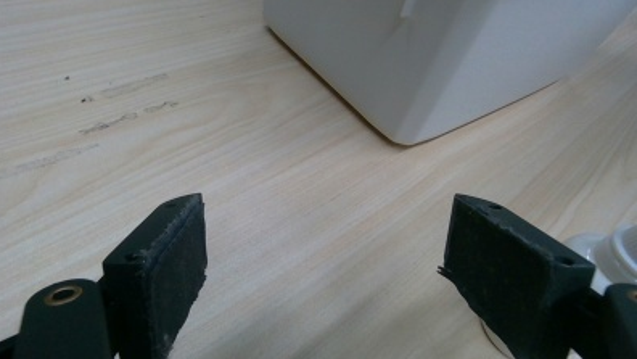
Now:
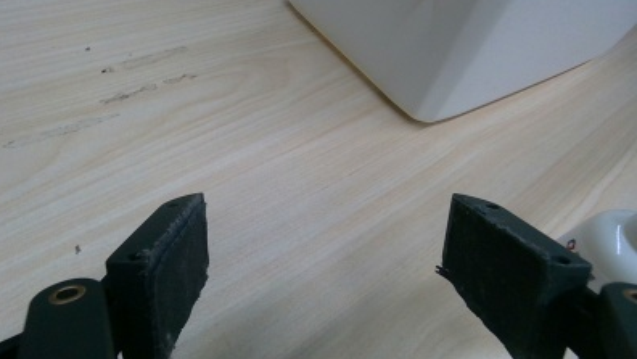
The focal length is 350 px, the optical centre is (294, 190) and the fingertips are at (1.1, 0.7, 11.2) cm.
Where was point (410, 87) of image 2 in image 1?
[390, 110]
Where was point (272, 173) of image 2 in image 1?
[254, 200]
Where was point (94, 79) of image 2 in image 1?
[73, 109]
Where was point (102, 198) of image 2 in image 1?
[81, 232]
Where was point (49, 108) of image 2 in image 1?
[26, 140]
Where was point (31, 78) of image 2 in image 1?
[8, 109]
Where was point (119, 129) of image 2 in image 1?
[99, 160]
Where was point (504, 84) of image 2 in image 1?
[478, 106]
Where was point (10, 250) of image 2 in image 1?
out of view
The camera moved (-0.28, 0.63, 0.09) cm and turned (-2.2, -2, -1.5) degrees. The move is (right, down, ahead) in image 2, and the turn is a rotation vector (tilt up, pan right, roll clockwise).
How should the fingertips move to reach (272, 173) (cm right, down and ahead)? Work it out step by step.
Match in image 1: (254, 200)
Lens distortion: small
Corrected for the turn = (254, 200) rotated by (2.2, 2, 1.5) degrees = (266, 186)
Parallax in y = 186 - 173 = 13 px
Pixels from centre = 186 - 190 = -4 px
Depth = (focal length * move down - pixels from centre * move ahead) / parallax = (350 * 0.63 - (-4) * 0.09) / 13 = (220.5 - (-0.36)) / 13 = 220.86 / 13 = 17.0 cm
Right of the camera = (x - centre x) * depth / focal length = (272 - 294) * 17.0 / 350 = -1.1 cm
Down from the camera = (y - centre y) * depth / focal length = (173 - 190) * 17.0 / 350 = -0.8 cm
Offset = (right, down, depth) - fingertips = (-1.1, -0.8, 17.0) - (1.1, 0.7, 11.2) = (-2.2, -1.5, 5.8) cm
Would closing now pinch that exact spot? no
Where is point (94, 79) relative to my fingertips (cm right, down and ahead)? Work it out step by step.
Match in image 1: (73, 109)
Lens distortion: small
Corrected for the turn = (73, 109) rotated by (2.2, 2, 1.5) degrees = (90, 91)
Parallax in y = 91 - 79 = 12 px
Pixels from centre = 91 - 190 = -99 px
Depth = (focal length * move down - pixels from centre * move ahead) / parallax = (350 * 0.63 - (-99) * 0.09) / 12 = (220.5 - (-8.91)) / 12 = 229.41 / 12 = 19.1 cm
Right of the camera: about -11.1 cm
Down from the camera: about -6.1 cm
Offset = (right, down, depth) - fingertips = (-11.1, -6.1, 19.1) - (1.1, 0.7, 11.2) = (-12.2, -6.8, 7.9) cm
Would closing now pinch that exact spot? no
